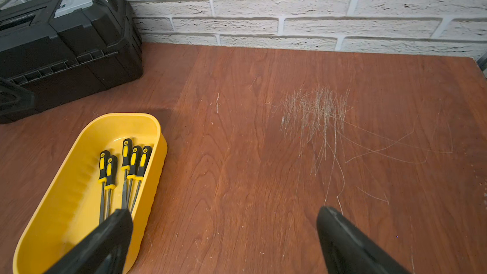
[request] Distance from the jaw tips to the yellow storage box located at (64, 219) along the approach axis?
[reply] 15.3 cm
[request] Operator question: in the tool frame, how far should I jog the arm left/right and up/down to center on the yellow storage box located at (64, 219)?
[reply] left: 27.2 cm, then down: 21.5 cm
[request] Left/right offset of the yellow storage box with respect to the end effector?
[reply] left: 27.2 cm
